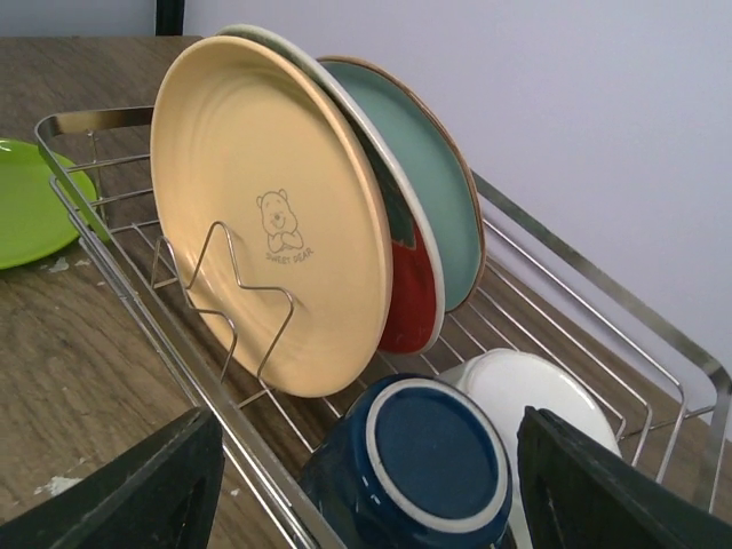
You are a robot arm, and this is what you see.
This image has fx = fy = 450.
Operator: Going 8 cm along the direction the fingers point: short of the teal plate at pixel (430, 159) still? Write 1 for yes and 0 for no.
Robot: 1
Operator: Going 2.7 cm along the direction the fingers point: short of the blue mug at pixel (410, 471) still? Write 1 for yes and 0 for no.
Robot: 1
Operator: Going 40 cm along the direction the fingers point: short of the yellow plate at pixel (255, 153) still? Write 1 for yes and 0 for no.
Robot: 0
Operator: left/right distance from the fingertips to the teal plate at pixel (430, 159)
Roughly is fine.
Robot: About 3 cm right, I think.
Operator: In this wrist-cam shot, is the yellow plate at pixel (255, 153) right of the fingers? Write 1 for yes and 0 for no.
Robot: 0
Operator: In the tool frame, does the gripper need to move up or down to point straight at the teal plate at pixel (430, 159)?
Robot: Move the gripper up.
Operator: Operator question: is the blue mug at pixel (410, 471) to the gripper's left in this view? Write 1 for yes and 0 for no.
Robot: 0
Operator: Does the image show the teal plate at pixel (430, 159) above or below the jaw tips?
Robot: In the image, the teal plate at pixel (430, 159) is above the jaw tips.
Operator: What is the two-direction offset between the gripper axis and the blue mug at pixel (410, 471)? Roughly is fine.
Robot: Move 2 cm right and 8 cm down.
